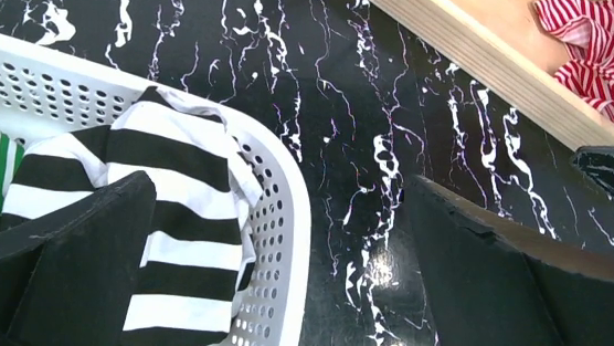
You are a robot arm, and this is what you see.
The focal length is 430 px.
Measure how far the white perforated basket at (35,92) is from the gripper's fingertips.
228 mm
